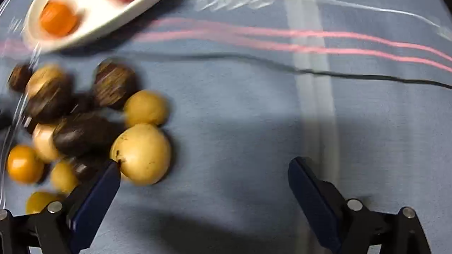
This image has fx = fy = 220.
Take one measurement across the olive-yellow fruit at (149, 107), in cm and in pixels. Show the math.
Actual size ~ 3.1 cm
Endpoints: (123, 109), (167, 106)
Size in the image = sqrt((167 - 123)**2 + (109 - 106)**2) = 44 px
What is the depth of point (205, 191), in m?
0.13
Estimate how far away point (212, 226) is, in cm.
11.6
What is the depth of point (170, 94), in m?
0.16
